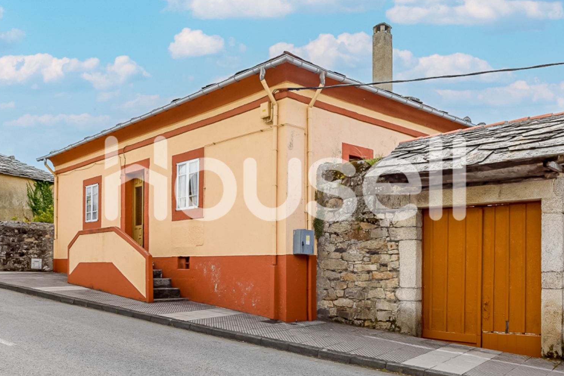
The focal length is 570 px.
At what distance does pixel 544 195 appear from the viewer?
25.8ft

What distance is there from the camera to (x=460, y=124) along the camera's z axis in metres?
14.7

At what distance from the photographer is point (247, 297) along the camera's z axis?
11.1 m

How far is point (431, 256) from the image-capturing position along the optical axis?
930 cm

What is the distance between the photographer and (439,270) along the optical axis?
9.18 metres

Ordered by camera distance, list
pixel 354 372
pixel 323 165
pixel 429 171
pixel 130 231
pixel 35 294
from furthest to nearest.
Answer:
pixel 130 231
pixel 35 294
pixel 323 165
pixel 429 171
pixel 354 372

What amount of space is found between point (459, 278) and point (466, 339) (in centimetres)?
93

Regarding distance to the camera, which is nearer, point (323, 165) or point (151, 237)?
point (323, 165)

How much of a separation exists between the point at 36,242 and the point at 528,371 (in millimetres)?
16464

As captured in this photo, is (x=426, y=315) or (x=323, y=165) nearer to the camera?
(x=426, y=315)

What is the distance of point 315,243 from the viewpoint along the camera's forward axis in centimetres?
1077

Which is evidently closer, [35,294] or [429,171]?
[429,171]

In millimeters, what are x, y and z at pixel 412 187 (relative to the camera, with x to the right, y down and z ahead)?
(2155, -14, 9340)

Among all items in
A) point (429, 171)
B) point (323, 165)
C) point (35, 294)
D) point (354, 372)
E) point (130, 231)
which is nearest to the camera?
point (354, 372)

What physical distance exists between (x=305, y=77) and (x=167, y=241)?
17.6ft

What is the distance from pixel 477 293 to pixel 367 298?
191cm

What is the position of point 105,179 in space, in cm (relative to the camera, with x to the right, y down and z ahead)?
(-507, -24, 1628)

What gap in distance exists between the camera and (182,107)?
13070 mm

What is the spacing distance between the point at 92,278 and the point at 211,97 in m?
5.68

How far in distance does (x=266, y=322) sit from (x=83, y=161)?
9.89 metres

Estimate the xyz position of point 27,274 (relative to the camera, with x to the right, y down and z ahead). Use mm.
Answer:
(-7659, 2599, 17106)

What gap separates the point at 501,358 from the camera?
772 cm

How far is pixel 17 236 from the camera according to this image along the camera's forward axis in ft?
60.8
